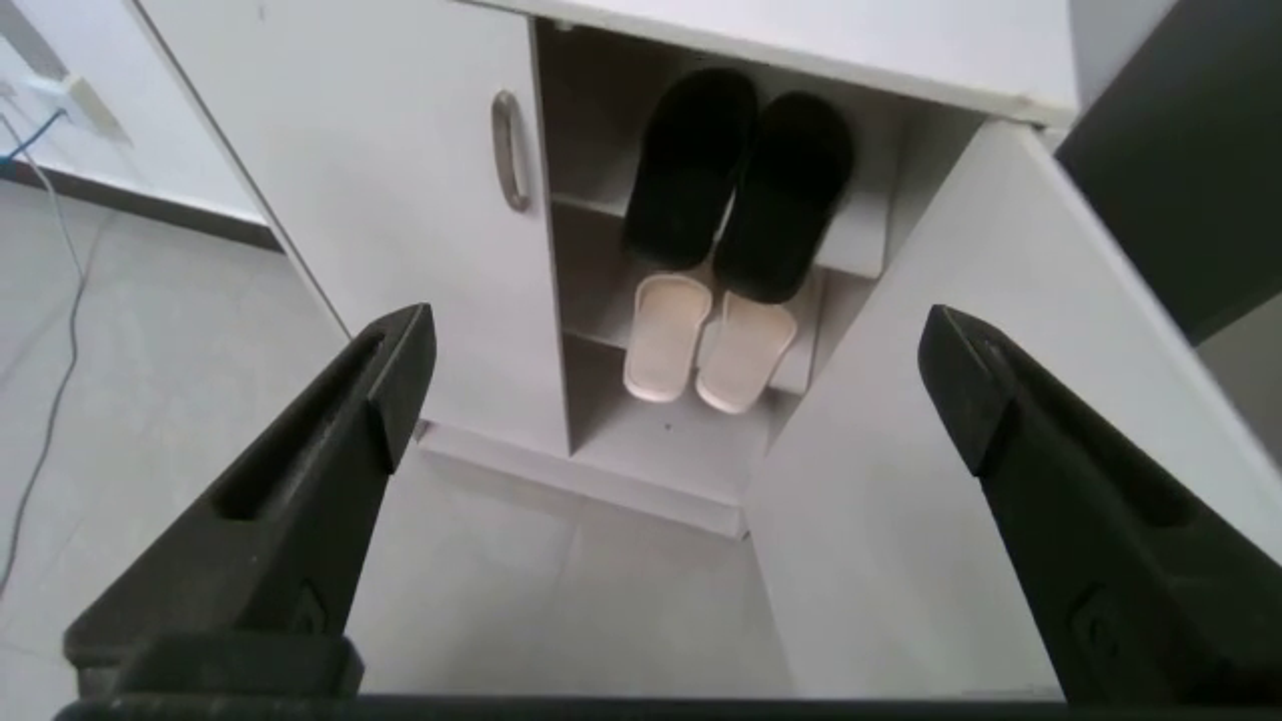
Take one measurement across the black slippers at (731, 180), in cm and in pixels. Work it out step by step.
Physical span: about 18.6 cm
Opposite edges: (644, 149), (830, 216)
Apparent span = sqrt((830 - 644)^2 + (216 - 149)^2) = 198 px
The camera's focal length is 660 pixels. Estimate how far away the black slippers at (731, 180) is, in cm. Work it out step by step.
Distance from the camera = focal length * physical span / apparent span = 660 * 18.6 / 198 = 62.0 cm
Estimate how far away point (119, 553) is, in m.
1.066
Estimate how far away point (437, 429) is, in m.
1.141
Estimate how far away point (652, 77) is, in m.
0.696
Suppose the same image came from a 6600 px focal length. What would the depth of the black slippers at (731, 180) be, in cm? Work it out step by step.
Distance from the camera = focal length * physical span / apparent span = 6600 * 18.6 / 198 = 620.0 cm
